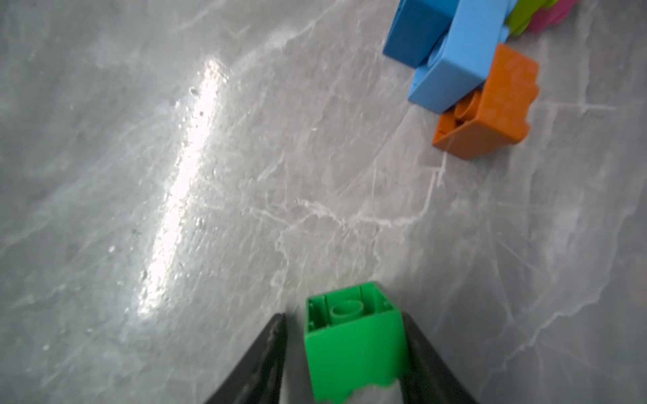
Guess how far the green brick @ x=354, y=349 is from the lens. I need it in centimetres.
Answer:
6.6 centimetres.
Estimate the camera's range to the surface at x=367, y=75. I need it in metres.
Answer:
0.115 metres.
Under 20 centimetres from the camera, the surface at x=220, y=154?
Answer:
Yes.
